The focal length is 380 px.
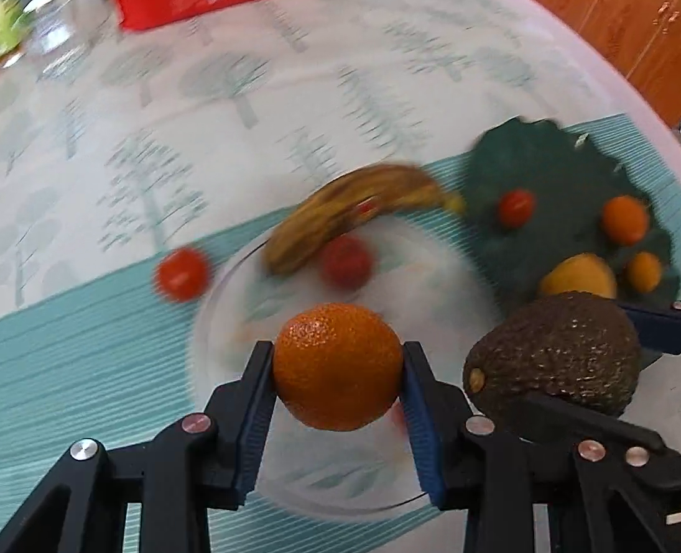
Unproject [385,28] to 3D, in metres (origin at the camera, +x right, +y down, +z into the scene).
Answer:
(0.056, -0.296, 0.388)

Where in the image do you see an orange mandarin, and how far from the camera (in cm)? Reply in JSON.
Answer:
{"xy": [338, 365], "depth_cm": 10.2}

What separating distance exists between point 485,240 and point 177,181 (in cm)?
23.2

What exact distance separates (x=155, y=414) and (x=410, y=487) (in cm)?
15.9

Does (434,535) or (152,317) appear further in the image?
(152,317)

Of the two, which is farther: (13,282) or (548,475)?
(13,282)

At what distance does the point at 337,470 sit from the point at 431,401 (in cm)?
14.2

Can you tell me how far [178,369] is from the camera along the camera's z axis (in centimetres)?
21.6

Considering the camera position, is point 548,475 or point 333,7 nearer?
point 548,475

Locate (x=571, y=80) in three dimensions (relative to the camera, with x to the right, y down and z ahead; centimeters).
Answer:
(32.1, -26.3, 40.3)

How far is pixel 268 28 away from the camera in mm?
366

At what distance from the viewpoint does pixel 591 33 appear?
1.32m

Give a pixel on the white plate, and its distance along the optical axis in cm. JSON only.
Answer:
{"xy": [434, 296], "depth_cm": 25.5}

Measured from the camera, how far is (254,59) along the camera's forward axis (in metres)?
0.34

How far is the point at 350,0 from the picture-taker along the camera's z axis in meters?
0.41

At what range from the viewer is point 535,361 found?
0.12 m

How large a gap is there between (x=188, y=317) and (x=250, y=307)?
4.1cm

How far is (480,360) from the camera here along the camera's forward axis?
5.29 inches

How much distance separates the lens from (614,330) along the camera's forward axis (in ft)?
0.36
